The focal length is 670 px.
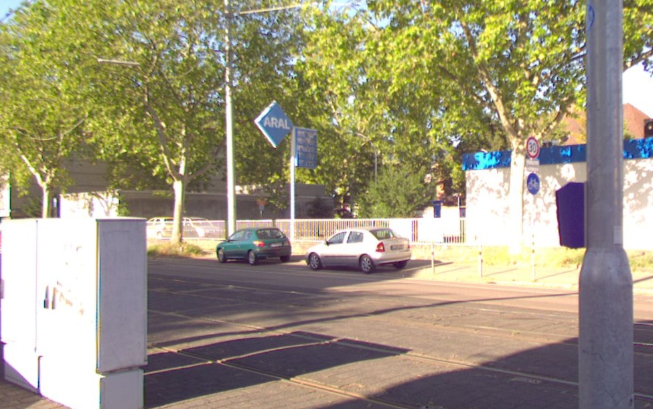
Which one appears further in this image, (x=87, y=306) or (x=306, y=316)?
(x=306, y=316)

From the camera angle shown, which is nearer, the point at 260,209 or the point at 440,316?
the point at 440,316

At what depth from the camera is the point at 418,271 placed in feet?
69.5

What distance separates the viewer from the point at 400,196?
3165 centimetres

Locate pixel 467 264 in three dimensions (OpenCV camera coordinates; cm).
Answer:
(466, 192, 2157)

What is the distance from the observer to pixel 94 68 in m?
33.0

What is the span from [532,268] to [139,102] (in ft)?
82.6

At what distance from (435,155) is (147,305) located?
176ft

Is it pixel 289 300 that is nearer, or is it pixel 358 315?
pixel 358 315

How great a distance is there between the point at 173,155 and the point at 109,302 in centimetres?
3493

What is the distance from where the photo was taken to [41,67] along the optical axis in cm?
2914

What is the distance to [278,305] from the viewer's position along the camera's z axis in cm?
1150

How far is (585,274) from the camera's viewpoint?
17.6 metres

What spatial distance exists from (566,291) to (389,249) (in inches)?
282

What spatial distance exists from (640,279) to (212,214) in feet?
130

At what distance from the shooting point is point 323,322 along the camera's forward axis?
9277 mm

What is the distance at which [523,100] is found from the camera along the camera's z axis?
65.4 ft

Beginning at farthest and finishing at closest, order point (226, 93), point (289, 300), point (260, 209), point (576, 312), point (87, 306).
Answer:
point (260, 209)
point (226, 93)
point (289, 300)
point (576, 312)
point (87, 306)

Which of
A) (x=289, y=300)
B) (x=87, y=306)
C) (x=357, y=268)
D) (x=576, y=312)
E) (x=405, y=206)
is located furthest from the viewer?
(x=405, y=206)

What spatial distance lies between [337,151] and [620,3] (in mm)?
54975

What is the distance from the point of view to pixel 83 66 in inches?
1193

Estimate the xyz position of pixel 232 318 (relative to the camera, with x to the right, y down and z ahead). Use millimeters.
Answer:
(-1318, 1608, 9999)

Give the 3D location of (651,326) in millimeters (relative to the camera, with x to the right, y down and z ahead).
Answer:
(4211, 1535, 8131)
